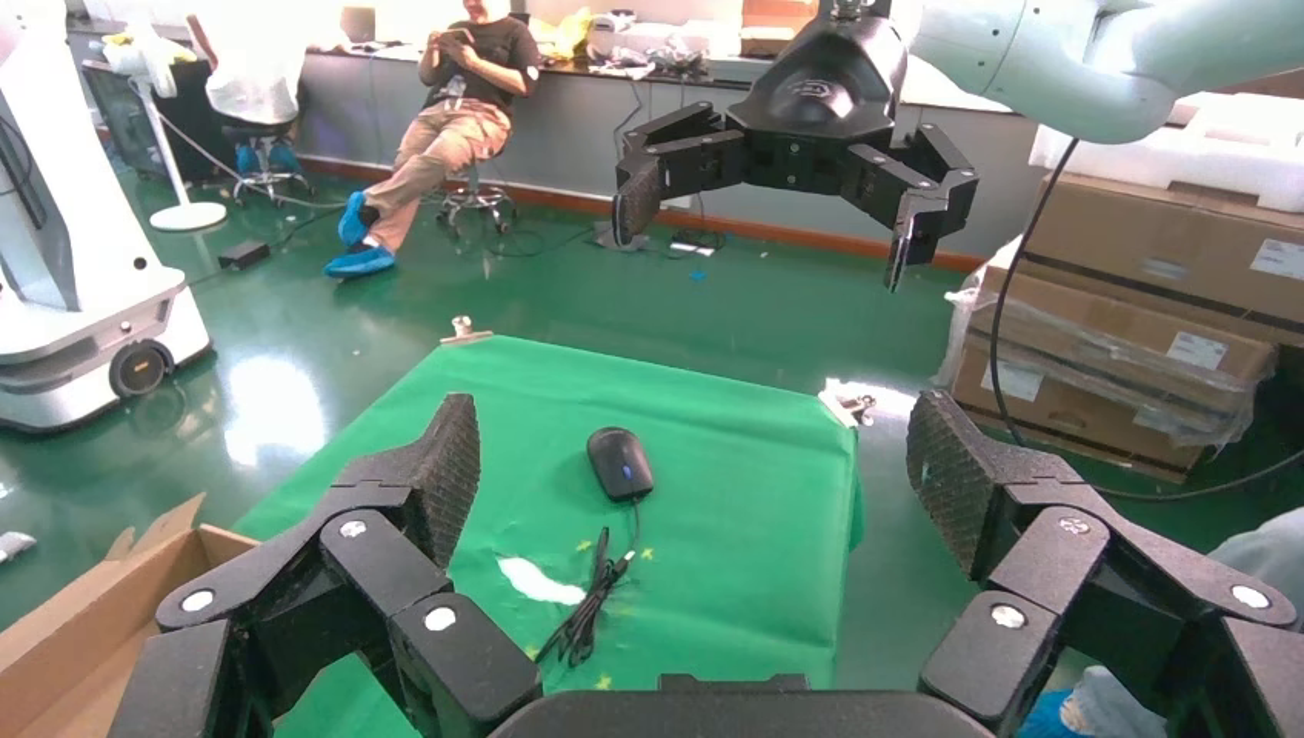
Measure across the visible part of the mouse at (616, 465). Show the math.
Real size ≈ 5.5 cm
Edge pixels: (597, 473), (644, 454)
Apparent size = √((644 - 597)² + (473 - 454)²) = 51 px
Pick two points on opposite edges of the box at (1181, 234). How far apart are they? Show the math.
Real size ≈ 29.2 cm
Edge pixels: (1160, 311), (1194, 191)
Apparent size = √((1194 - 1160)² + (311 - 191)²) = 125 px
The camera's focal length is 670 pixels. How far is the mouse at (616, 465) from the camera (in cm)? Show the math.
Depth = focal length · real size / apparent size = 670 · 5.5 / 51 = 72.3 cm
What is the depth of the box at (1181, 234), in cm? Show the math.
Depth = focal length · real size / apparent size = 670 · 29.2 / 125 = 156.5 cm
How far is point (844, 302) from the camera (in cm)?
285.1
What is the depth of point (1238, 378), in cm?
163.5
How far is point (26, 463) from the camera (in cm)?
185.6
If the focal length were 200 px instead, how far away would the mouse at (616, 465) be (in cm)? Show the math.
Depth = focal length · real size / apparent size = 200 · 5.5 / 51 = 21.6 cm
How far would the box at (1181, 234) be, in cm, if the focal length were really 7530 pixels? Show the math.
Depth = focal length · real size / apparent size = 7530 · 29.2 / 125 = 1759.0 cm
